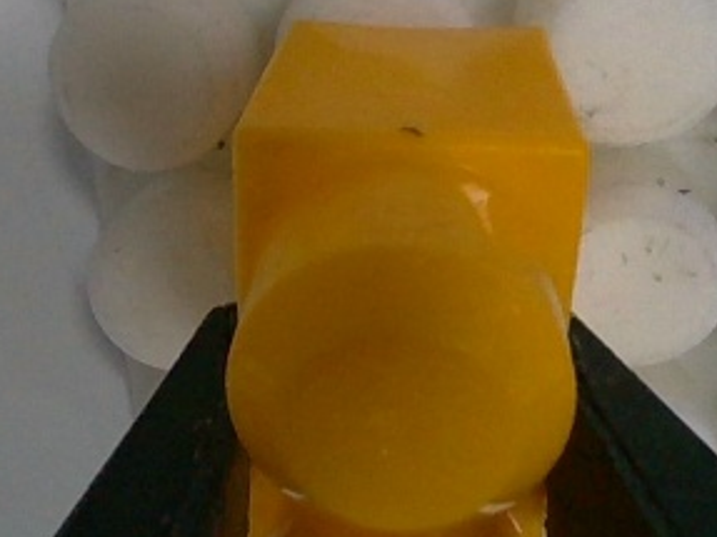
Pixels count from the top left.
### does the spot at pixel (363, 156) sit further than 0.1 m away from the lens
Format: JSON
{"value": false}

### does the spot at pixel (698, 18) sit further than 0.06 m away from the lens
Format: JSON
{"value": true}

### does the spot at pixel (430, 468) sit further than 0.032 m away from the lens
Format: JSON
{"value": true}

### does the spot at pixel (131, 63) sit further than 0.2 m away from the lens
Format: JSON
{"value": false}

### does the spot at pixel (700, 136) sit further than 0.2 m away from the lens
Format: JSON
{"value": false}

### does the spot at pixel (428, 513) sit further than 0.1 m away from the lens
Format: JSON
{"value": false}

